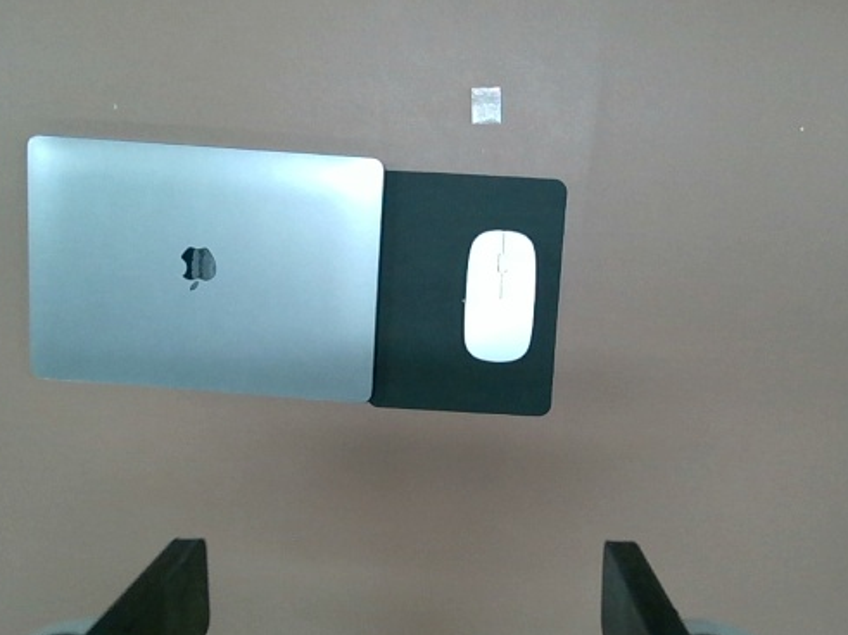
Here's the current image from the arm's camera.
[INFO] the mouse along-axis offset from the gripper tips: 42 cm
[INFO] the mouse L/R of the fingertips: right
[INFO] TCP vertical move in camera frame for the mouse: up
